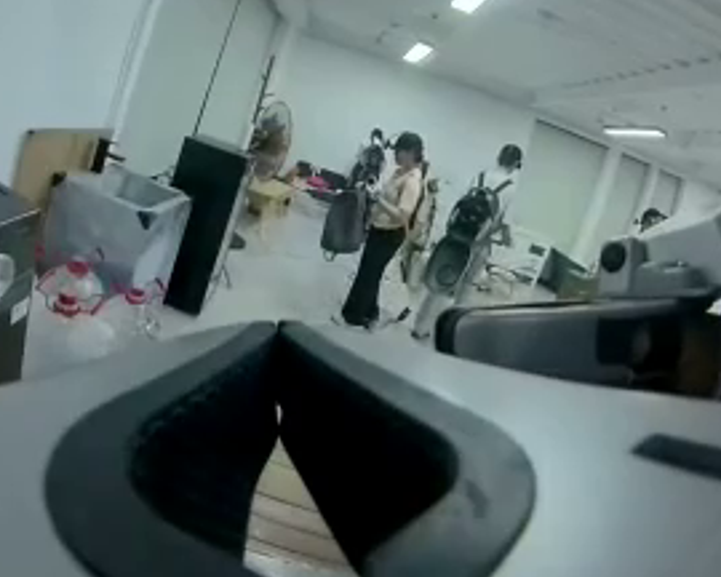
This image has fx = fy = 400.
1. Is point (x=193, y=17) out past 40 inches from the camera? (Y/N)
Y
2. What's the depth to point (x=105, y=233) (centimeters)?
142.1 centimeters
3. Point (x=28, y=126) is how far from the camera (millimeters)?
1080 millimeters
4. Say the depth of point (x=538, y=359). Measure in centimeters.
16.1 centimeters
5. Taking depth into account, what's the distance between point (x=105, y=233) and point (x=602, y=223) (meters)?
5.742 meters
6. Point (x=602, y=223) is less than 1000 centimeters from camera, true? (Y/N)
Y
